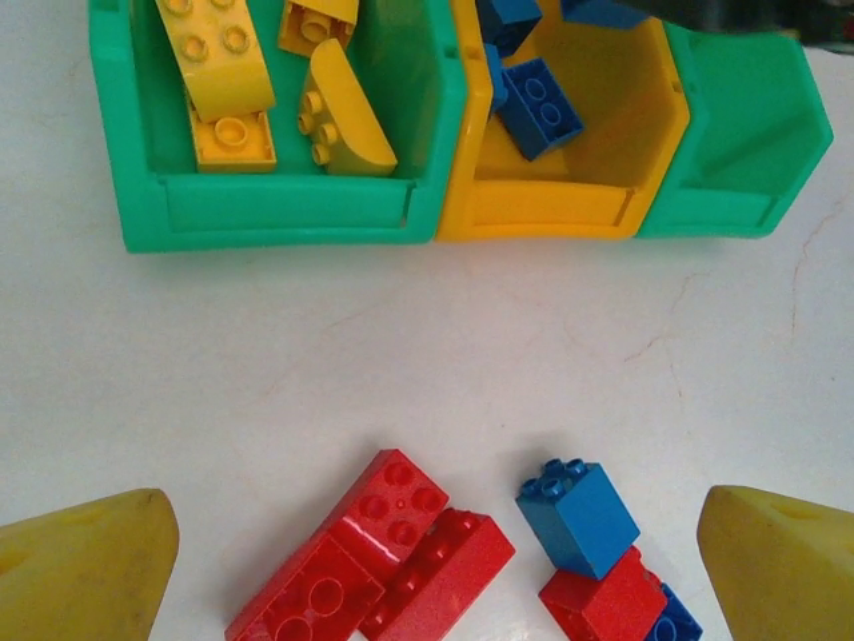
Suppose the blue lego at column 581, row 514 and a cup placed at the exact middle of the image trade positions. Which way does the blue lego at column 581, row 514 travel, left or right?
left
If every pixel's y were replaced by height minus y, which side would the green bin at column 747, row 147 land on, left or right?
right
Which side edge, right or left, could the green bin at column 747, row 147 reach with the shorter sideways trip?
right
